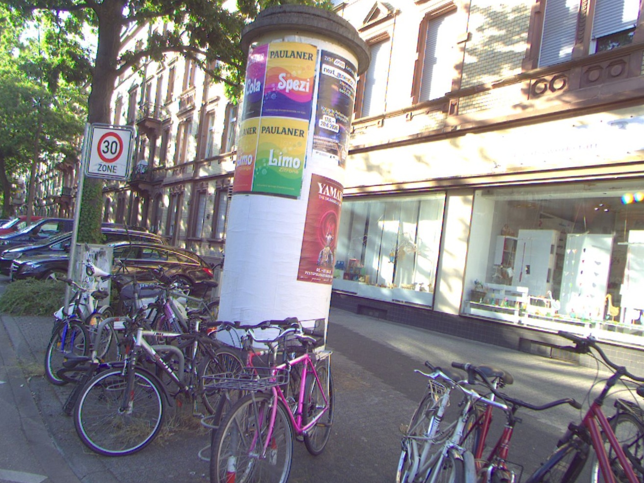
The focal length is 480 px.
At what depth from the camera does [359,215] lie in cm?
1457

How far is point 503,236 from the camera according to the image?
11222mm

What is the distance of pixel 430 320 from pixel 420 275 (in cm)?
145

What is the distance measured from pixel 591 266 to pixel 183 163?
21102 mm

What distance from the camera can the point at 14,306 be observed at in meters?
8.35

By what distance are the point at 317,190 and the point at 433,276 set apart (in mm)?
7107

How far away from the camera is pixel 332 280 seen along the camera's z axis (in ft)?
19.7

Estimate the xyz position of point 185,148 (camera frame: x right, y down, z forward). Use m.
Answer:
(-7.24, -4.69, 25.87)

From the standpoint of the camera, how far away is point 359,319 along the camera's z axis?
39.8ft

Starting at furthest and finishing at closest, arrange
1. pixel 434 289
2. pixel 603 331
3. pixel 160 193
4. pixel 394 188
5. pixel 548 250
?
1. pixel 160 193
2. pixel 394 188
3. pixel 434 289
4. pixel 548 250
5. pixel 603 331

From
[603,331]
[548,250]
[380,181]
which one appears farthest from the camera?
[380,181]

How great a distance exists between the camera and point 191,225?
2399 centimetres

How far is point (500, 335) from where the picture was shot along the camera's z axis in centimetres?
981

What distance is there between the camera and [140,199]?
102 feet

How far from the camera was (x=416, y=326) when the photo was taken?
1149 cm

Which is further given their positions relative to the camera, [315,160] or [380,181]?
[380,181]

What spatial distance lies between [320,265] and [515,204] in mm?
7642

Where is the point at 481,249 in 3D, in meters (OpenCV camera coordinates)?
(3.58, 0.17, 10.93)

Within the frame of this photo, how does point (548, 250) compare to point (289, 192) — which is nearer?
point (289, 192)

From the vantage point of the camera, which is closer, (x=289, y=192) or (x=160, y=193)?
(x=289, y=192)

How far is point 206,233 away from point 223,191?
2121 mm

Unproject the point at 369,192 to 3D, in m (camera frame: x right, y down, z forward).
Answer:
(1.29, -1.26, 13.16)

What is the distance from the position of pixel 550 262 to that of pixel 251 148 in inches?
282
